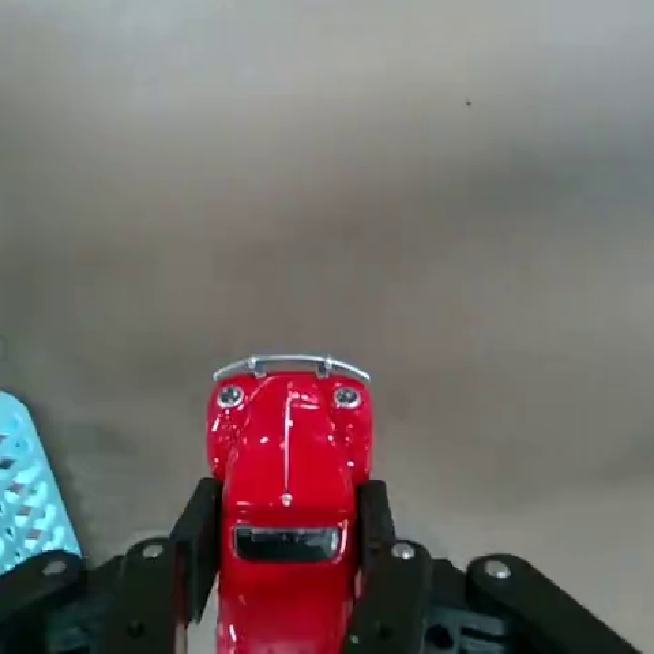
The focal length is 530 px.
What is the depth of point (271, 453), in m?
0.131
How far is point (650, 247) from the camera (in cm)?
40.8
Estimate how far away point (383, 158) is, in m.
0.385
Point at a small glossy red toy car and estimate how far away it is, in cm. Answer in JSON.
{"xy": [288, 425], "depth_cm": 13.5}
